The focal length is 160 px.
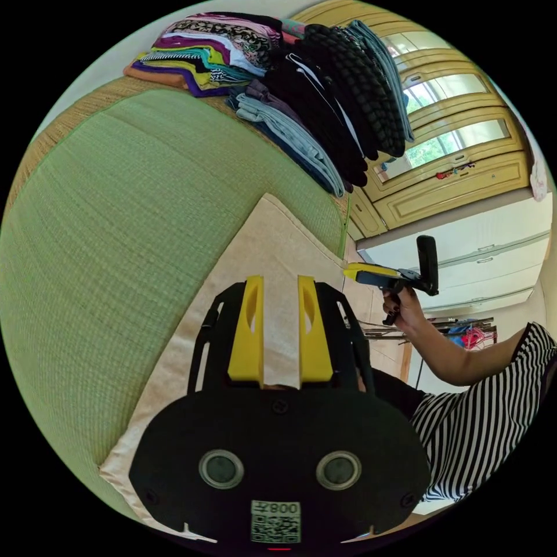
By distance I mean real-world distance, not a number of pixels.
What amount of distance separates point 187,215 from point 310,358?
24.9 centimetres

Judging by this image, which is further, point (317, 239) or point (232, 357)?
point (317, 239)

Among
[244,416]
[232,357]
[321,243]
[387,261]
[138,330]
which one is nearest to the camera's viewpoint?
[244,416]

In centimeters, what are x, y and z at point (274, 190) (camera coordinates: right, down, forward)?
(-1.7, -20.1, 31.8)

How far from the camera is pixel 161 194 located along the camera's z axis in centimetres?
18.5

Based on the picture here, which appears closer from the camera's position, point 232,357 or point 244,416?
point 244,416

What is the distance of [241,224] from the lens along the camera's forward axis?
0.853ft

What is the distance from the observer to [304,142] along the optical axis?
343 millimetres

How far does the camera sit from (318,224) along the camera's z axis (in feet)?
1.24

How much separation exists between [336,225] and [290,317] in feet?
0.97

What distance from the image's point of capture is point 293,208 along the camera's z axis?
341 millimetres

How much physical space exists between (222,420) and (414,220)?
1982mm

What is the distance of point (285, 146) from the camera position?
366mm

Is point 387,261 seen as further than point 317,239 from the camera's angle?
Yes

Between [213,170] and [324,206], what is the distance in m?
0.30

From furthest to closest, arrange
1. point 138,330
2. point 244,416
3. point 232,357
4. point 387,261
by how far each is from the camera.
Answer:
point 387,261 → point 138,330 → point 232,357 → point 244,416

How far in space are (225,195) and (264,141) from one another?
0.25 m

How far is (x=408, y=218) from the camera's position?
1.31 meters

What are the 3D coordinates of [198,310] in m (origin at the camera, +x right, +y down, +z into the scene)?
(-0.111, 0.034, 0.201)

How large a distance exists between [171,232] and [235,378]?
0.22 meters

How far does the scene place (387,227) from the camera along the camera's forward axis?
60.04 inches

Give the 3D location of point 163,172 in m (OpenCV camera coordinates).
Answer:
(-0.193, -0.184, 0.187)

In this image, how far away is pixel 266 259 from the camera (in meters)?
0.27
